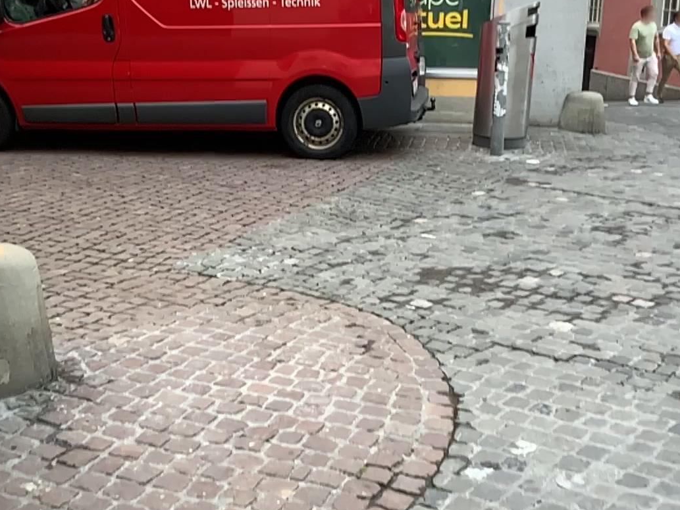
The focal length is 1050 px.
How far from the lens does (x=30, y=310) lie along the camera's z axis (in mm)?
3663

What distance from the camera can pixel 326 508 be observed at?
2.98m

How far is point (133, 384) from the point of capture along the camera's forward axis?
376 cm

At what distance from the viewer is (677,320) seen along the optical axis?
463 centimetres

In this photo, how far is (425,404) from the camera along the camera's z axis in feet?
12.2

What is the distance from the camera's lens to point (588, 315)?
15.4ft

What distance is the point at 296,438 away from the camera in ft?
11.1

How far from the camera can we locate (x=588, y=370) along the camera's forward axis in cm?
404
